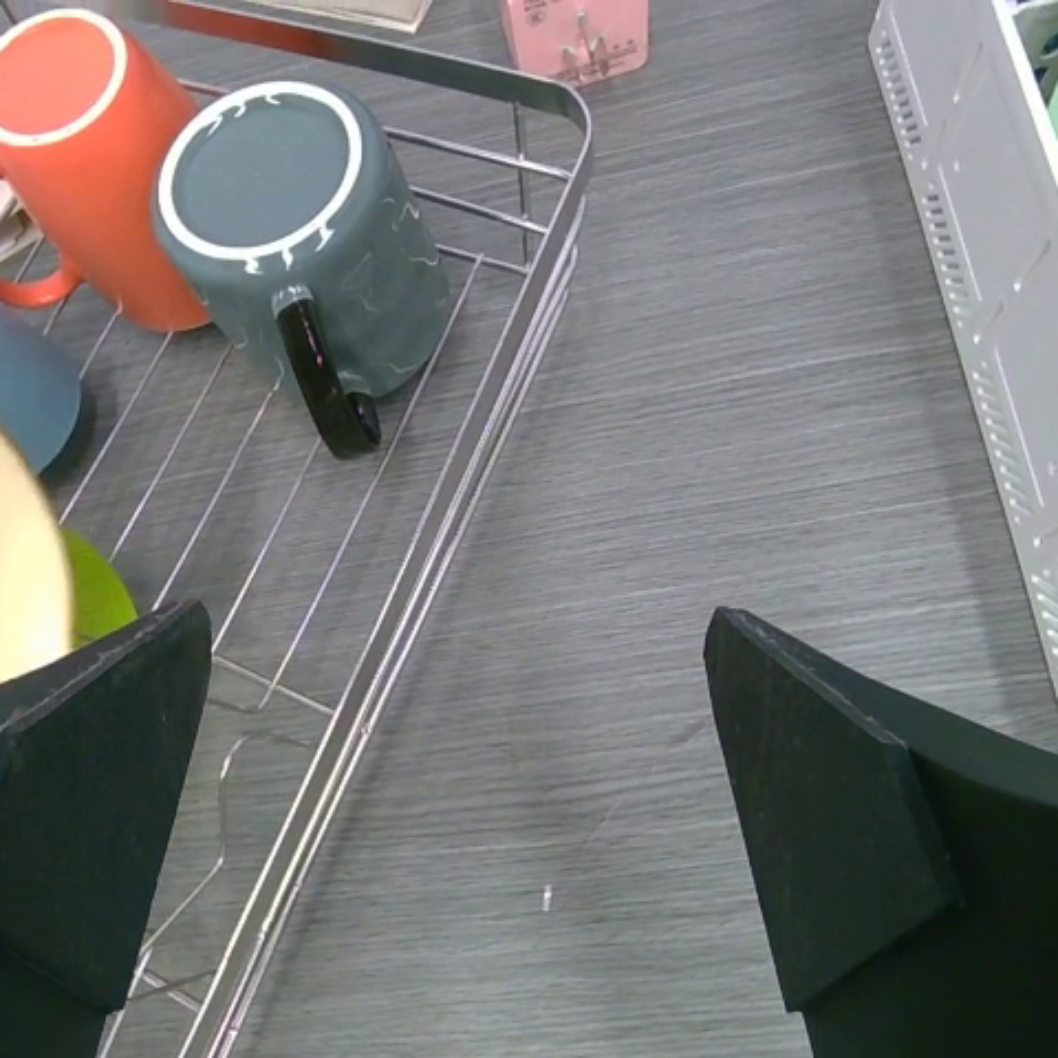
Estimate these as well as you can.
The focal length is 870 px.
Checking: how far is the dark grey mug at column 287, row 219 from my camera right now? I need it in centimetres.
27.1 centimetres
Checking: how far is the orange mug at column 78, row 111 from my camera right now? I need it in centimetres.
28.3 centimetres
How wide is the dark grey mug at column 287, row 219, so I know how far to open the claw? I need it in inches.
3.2 inches
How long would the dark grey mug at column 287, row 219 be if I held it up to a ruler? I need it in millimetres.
118 millimetres
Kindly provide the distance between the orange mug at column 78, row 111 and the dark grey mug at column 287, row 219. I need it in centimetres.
8.4 centimetres
